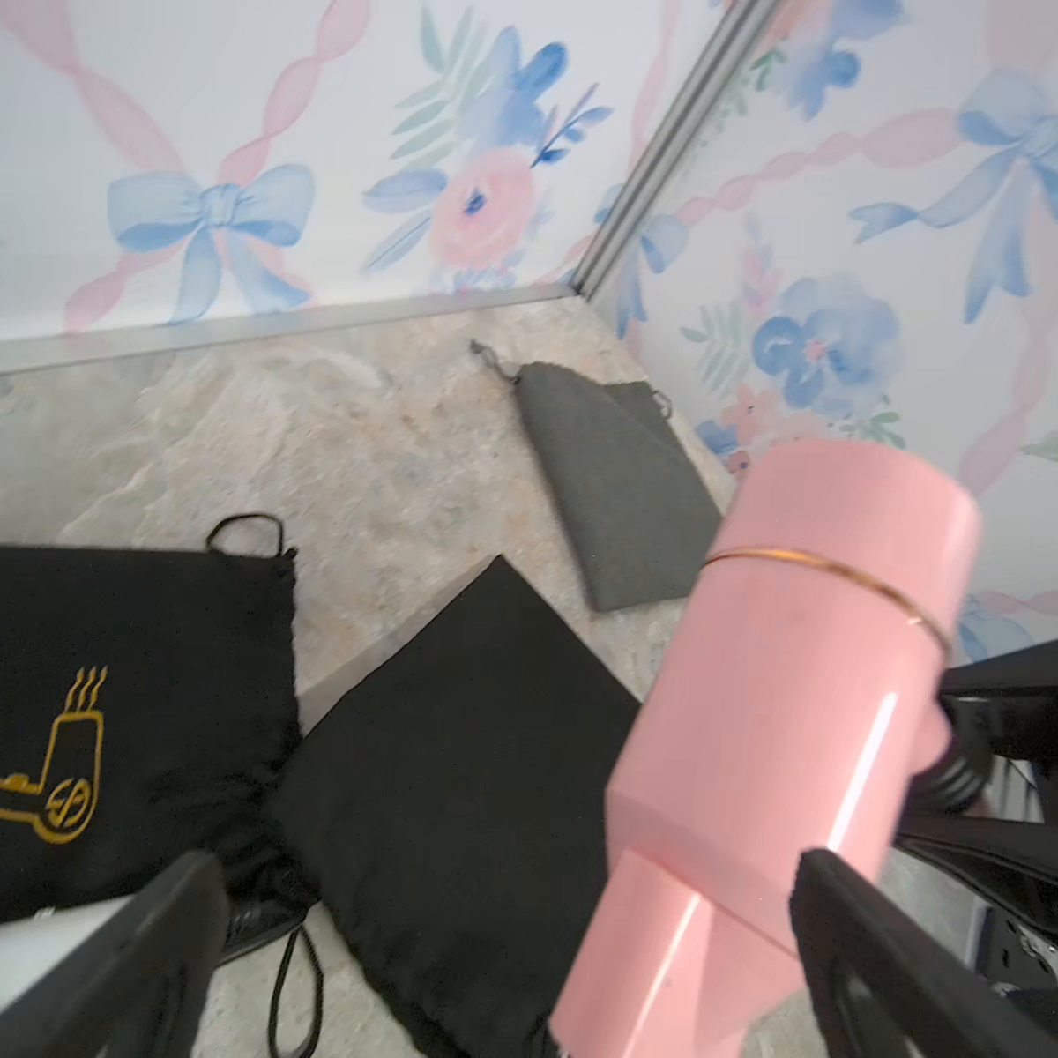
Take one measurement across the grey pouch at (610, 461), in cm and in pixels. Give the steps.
Actual span ~ 23.7 cm
Edges: (567, 367), (673, 599)
Apparent span = sqrt((673 - 567)**2 + (599 - 367)**2) = 255 px
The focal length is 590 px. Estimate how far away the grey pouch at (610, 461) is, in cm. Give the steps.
Depth = focal length * actual span / apparent span = 590 * 23.7 / 255 = 54.8 cm
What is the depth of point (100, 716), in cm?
28.3
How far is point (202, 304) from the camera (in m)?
0.46
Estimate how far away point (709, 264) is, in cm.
71.1
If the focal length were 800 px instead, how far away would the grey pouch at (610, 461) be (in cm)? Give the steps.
Depth = focal length * actual span / apparent span = 800 * 23.7 / 255 = 74.4 cm
